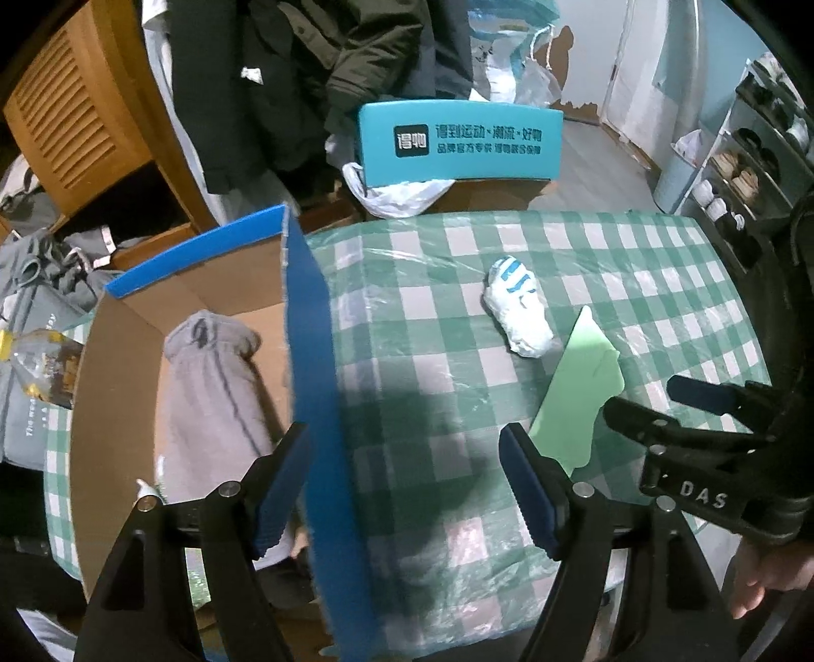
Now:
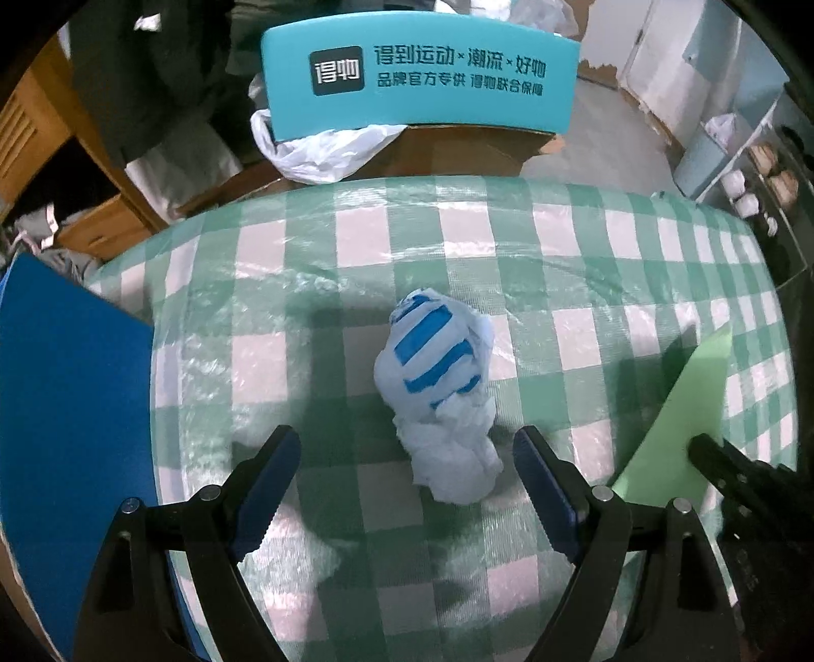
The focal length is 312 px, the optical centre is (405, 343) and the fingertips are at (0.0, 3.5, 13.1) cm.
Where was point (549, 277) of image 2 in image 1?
[557, 260]
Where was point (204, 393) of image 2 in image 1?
[387, 314]
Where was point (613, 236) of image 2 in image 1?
[590, 236]
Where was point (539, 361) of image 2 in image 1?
[558, 300]
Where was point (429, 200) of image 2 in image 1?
[492, 223]
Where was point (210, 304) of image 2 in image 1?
[382, 271]
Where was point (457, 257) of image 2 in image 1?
[510, 252]
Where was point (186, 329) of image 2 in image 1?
[368, 282]
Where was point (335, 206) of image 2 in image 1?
[444, 225]
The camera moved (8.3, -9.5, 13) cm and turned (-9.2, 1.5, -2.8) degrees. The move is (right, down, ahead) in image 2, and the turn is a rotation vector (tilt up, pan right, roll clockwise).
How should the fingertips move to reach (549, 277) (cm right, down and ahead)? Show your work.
Same point in image 1: (557, 260)
Lens distortion: too large to triangulate
Depth by eye ≈ 17.0 cm
Right of the camera ≈ 8.7 cm
Down from the camera ≈ -4.0 cm
Offset = (right, down, depth) - fingertips = (8.7, -4.0, 17.0) - (0.0, 3.5, 13.1) = (8.7, -7.5, 3.9) cm
Between the fingers? no
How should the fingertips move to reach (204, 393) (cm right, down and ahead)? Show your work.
Same point in image 1: (387, 314)
Lens distortion: too large to triangulate
Depth by eye ≈ 13.7 cm
Right of the camera ≈ -10.5 cm
Down from the camera ≈ 2.6 cm
Offset = (right, down, depth) - fingertips = (-10.5, 2.6, 13.7) - (0.0, 3.5, 13.1) = (-10.5, -0.9, 0.6) cm
Between the fingers? no
